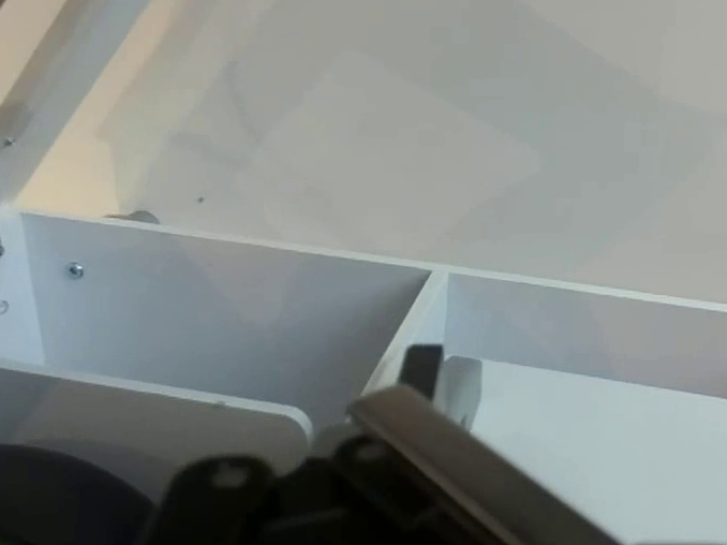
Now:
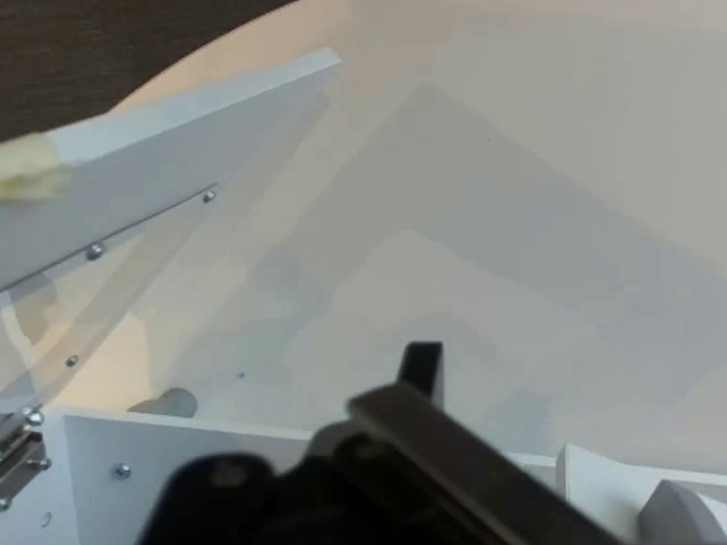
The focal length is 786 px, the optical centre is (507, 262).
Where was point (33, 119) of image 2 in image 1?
hidden
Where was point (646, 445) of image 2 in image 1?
[588, 282]
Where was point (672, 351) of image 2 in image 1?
[613, 183]
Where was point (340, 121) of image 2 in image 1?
out of view
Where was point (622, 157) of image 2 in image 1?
out of view
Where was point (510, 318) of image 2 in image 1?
[453, 145]
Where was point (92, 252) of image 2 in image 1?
out of view
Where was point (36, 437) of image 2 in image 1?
out of view
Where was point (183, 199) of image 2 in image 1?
out of view
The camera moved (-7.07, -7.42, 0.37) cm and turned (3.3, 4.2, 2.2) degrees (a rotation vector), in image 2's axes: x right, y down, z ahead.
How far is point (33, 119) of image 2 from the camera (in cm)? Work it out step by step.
Match in image 1: hidden, so can't triangulate
Depth by eye ≈ 124.2 cm
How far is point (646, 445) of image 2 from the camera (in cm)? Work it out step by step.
Match in image 1: (588, 282)
Lens distortion: small
With the camera's turn undone = (588, 282) rotated by (-3.3, -4.2, -2.2) degrees = (532, 325)
Disparity in y = 325 − 445 = -120 px
Pixels from centre = 325 − 262 = 63 px
Depth = (focal length × move down − pixels from centre × move ahead) ÷ disparity = (786 × (-7.42) − 63 × 0.37) ÷ (-120) = (-5832.12 − 23.31) ÷ (-120) = -5855.43 ÷ (-120) = 48.8 cm
